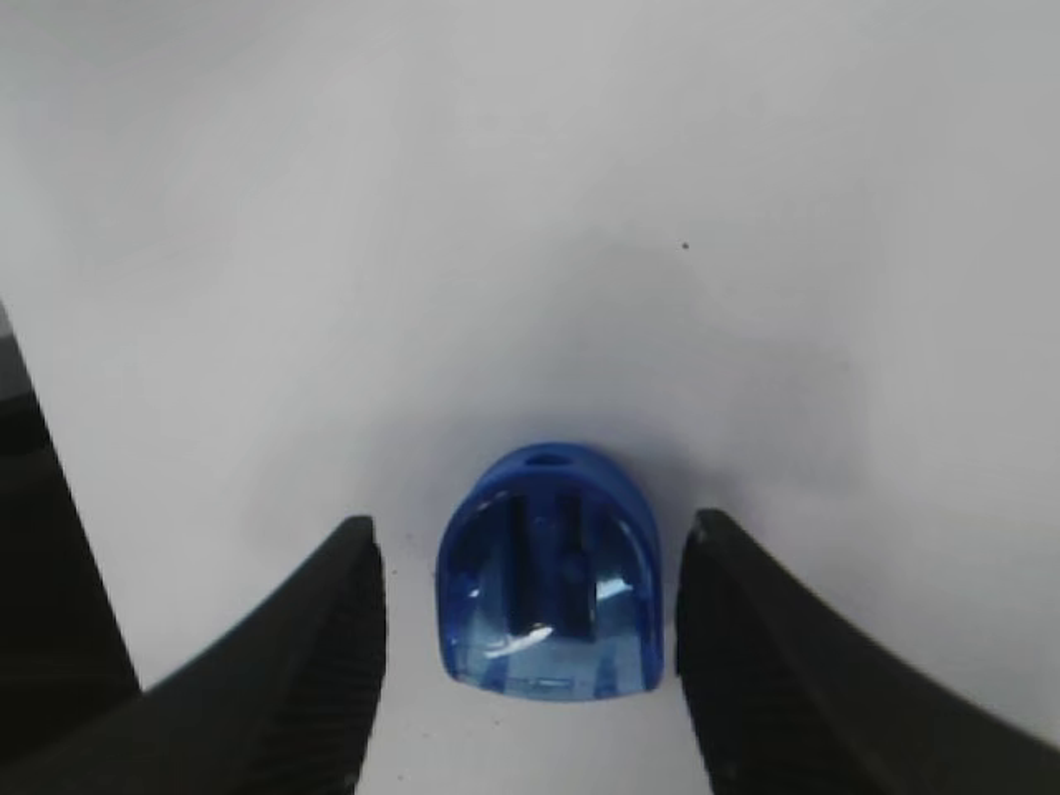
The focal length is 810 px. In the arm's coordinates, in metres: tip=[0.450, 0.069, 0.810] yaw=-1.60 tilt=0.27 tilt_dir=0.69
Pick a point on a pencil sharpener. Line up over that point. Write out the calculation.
Pencil sharpener: at (550, 573)
Going straight down, the gripper lands at: (533, 515)
Error right in the image ≈ 0.003 m
Error up in the image ≈ -0.010 m
Image right, in the arm's axes = (cos(yaw), sin(yaw)) = (cos(-1.60), sin(-1.60)) = (-0.029, -1.000)
Image up, in the arm's axes = (-sin(yaw), cos(yaw)) = (1.000, -0.029)
Move = error right × image right + error up × image up = 0.003 × (-0.029, -1.000) + (-0.010) × (1.000, -0.029) = (-0.010, -0.003) m
Goal = tip + move = (0.450, 0.069) + (-0.010, -0.003) = (0.440, 0.066) m
Length of the move = √((-0.010)² + (-0.003)²) = 0.010 m
Lined up before the move (within 0.02 m)? 0.010 < 0.02, so yes
